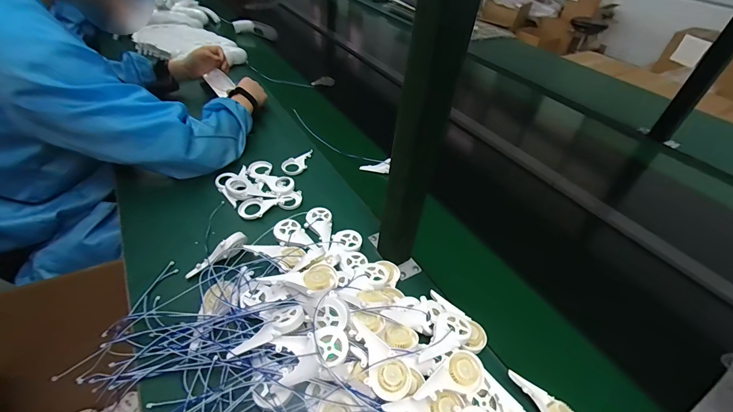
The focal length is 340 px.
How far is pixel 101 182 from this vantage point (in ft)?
2.24

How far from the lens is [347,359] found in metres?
0.39

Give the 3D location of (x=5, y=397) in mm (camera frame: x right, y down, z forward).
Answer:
(-723, 383, 676)

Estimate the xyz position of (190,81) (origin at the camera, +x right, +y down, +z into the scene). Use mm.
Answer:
(-481, -341, 923)

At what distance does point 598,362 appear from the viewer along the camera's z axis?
0.52 meters

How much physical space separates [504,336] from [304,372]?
1.244 ft

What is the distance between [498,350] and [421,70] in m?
0.48

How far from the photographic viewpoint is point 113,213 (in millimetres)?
701

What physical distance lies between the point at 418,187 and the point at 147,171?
20.14 inches

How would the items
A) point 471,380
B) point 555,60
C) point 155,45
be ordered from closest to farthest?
point 471,380, point 155,45, point 555,60

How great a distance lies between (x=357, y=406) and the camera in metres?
0.35

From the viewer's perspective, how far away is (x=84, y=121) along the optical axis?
513mm

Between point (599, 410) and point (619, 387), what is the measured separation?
0.146 feet

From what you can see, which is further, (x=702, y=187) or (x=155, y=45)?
(x=155, y=45)

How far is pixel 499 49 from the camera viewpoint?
1.61 metres

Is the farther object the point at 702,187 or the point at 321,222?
the point at 702,187

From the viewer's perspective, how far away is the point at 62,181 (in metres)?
0.64

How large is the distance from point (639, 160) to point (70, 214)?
4.643ft

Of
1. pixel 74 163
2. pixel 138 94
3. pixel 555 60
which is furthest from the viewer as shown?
pixel 555 60

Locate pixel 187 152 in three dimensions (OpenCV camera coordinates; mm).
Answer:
(-324, -97, 611)

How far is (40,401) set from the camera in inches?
28.63

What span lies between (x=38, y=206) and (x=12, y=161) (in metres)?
0.09

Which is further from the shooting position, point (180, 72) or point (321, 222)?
point (180, 72)
